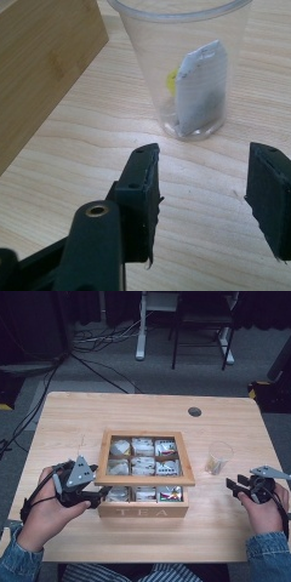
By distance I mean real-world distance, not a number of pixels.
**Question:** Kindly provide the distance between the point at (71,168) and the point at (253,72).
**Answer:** 15.7cm

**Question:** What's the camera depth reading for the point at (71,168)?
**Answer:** 18.2cm

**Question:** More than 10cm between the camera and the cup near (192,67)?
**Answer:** yep

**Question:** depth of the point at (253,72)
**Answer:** 20.3cm

